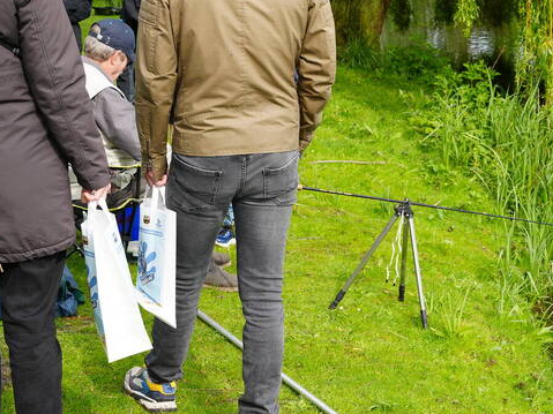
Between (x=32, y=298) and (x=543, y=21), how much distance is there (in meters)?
6.49

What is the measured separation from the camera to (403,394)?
4.67 meters

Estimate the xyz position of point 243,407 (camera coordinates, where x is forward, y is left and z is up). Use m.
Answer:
(3.73, 0.12, -0.71)

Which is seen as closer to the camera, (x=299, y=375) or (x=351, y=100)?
(x=299, y=375)

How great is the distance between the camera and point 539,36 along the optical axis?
854 cm

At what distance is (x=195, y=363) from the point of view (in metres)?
4.58

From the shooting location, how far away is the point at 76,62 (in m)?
2.91

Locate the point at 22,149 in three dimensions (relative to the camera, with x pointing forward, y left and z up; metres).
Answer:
(2.92, 0.69, 0.16)

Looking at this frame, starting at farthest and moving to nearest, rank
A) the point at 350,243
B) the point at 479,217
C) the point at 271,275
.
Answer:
the point at 479,217, the point at 350,243, the point at 271,275

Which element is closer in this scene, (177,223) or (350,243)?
(177,223)

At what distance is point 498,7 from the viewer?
473 inches

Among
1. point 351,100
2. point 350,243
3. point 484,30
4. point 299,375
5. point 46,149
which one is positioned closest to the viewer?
point 46,149

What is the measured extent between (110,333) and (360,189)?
5008 mm

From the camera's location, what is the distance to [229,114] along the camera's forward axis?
3269 mm

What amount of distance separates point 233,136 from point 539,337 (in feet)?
11.2

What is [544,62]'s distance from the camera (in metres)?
8.59

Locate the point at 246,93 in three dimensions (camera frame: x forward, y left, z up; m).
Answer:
(3.27, 0.09, 0.36)

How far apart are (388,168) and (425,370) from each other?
368cm

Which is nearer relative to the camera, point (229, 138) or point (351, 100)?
point (229, 138)

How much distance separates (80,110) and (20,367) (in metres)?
0.80

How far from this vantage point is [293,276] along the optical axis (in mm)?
6000

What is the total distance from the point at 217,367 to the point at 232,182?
1.46 metres

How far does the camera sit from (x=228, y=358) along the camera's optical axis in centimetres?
466
